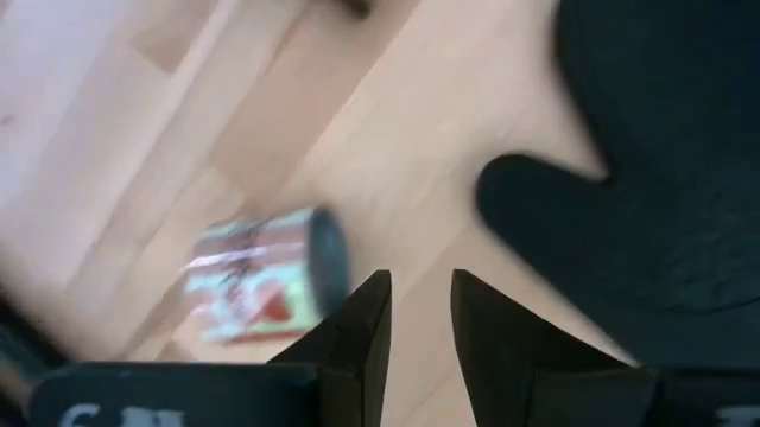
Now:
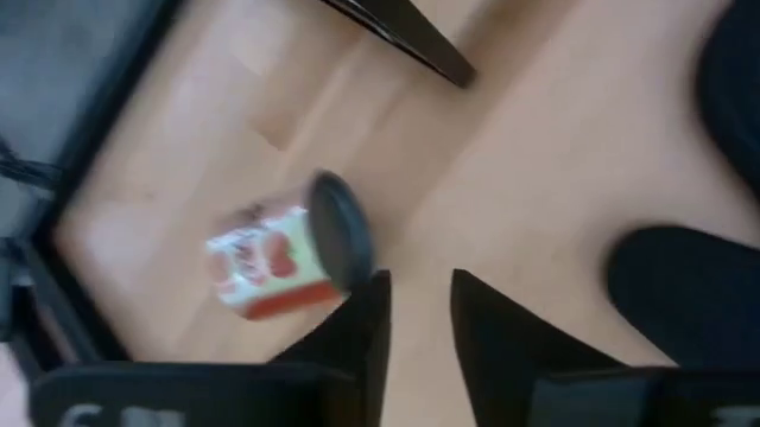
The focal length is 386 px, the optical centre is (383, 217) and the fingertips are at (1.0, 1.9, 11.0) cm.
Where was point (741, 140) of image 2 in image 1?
[582, 82]
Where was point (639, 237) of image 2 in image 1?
[498, 166]
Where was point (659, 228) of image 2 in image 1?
[511, 156]
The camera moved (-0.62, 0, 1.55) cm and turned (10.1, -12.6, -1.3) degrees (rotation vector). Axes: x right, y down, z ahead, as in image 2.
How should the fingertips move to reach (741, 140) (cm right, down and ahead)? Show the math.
In image 1: (582, 82)
Lens distortion: small
With the camera's turn undone = (582, 82) rotated by (-10.1, 12.6, 1.3) degrees = (695, 146)
Disparity in x = 695 - 741 = -46 px
Pixels from centre = 695 - 383 = 312 px
Depth = (focal length * move right - pixels from centre * move ahead) / disparity = (386 * (-0.62) - 312 * 1.55) / (-46) = (-239.32 - 483.6) / (-46) = -722.92 / (-46) = 15.7 cm
Right of the camera: about 14.8 cm
Down from the camera: about -3.2 cm
Offset = (right, down, depth) - fingertips = (14.8, -3.2, 15.7) - (1.0, 1.9, 11.0) = (13.8, -5.1, 4.7) cm
Between the fingers? no
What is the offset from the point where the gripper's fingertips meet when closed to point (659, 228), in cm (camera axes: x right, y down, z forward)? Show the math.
In image 1: (511, 156)
Lens distortion: too large to triangulate
Depth: about 16.1 cm
Right of the camera: about 11.7 cm
Down from the camera: about 0.5 cm
Offset = (right, down, depth) - fingertips = (11.7, 0.5, 16.1) - (1.0, 1.9, 11.0) = (10.7, -1.4, 5.1) cm
Between the fingers? no
